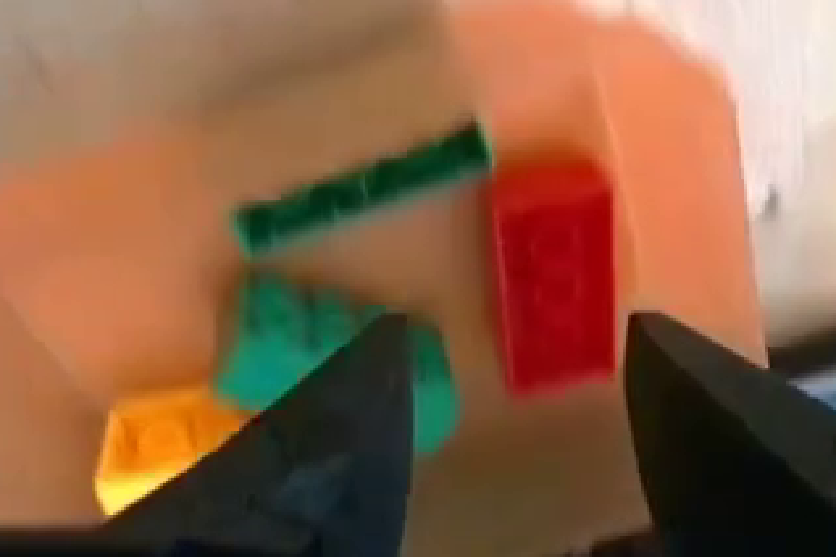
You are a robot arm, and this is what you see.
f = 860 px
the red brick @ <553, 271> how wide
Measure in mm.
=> Approximately 32 mm.
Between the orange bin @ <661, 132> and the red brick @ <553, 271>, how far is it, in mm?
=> Approximately 51 mm.
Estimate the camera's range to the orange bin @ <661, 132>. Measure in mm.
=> Approximately 237 mm.
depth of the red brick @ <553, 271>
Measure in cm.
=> Approximately 22.3 cm.
